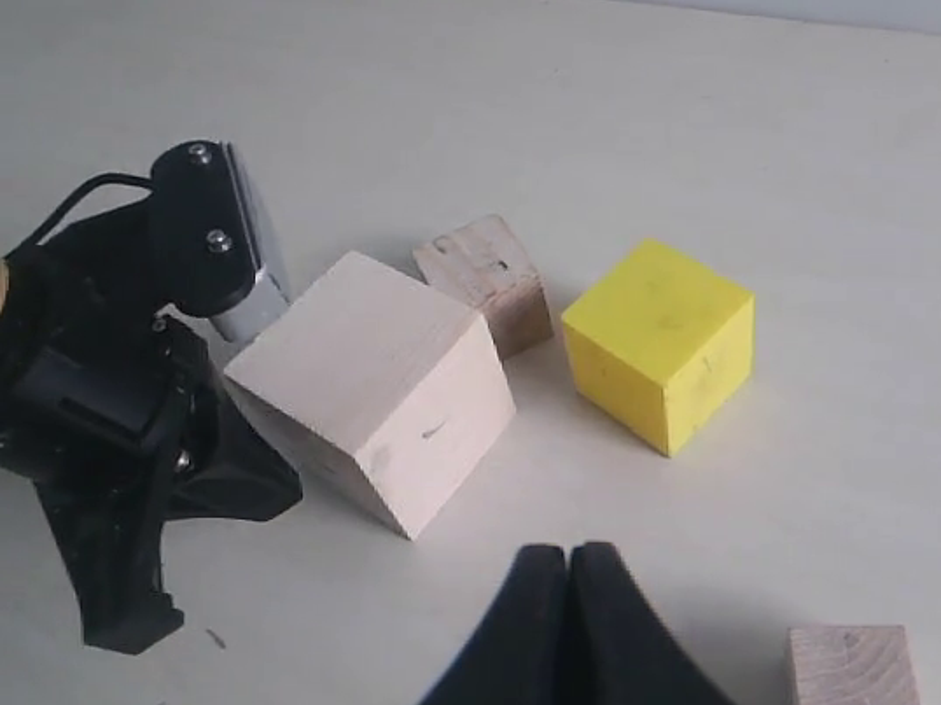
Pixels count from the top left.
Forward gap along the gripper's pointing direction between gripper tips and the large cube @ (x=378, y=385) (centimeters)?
About 22.2 centimetres.

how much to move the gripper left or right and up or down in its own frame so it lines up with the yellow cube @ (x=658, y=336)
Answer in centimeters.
Right 4.4 centimetres, then down 4.0 centimetres.

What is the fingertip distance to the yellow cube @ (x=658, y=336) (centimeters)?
About 24.7 centimetres.

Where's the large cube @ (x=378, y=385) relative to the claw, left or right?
Left.

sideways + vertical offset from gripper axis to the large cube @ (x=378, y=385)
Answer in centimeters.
Left 7.0 centimetres, then down 5.4 centimetres.

